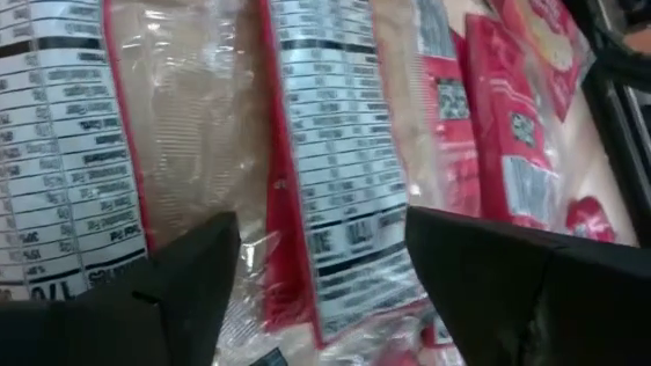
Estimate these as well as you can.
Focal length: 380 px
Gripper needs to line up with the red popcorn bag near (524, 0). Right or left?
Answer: right
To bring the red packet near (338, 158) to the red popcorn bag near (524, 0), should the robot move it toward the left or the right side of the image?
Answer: right
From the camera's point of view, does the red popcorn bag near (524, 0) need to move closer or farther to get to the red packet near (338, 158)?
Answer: closer
